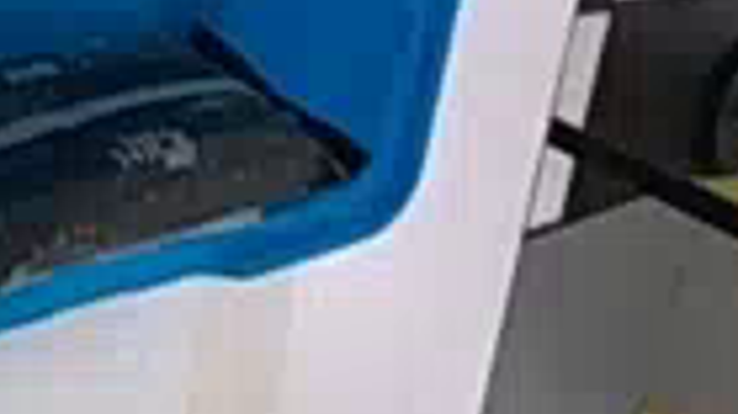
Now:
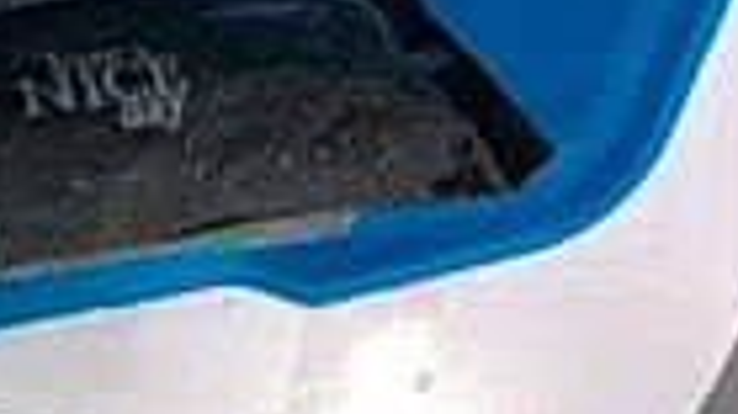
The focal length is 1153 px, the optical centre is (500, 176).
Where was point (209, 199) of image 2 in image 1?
[198, 202]
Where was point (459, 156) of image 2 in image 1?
[319, 166]
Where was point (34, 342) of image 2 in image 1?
[12, 401]
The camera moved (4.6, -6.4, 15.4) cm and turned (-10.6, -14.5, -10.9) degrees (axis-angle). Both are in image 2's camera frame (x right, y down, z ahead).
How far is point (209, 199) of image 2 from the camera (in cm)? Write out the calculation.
Match in image 1: (198, 202)
Lens distortion: small
Corrected for the turn = (198, 202) rotated by (10.6, 14.5, 10.9) degrees = (514, -40)
Shift in x = 514 - 209 = 305 px
Pixels from centre = 514 - 500 = 14 px
Depth = (focal length × move right - pixels from centre × move ahead) / shift = (1153 × 4.6 - 14 × 15.4) / 305 = (5303.8 - 215.6) / 305 = 5088.2 / 305 = 16.7 cm
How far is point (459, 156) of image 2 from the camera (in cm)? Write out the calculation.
Match in image 1: (319, 166)
Lens distortion: small
Corrected for the turn = (319, 166) rotated by (10.6, 14.5, 10.9) degrees = (637, -56)
Shift in y = -56 - 156 = -212 px
Pixels from centre = -56 - 176 = -232 px
Depth = (focal length × move down - pixels from centre × move ahead) / shift = (1153 × (-6.4) - (-232) × 15.4) / (-212) = (-7379.2 - (-3572.8)) / (-212) = -3806.4 / (-212) = 18.0 cm
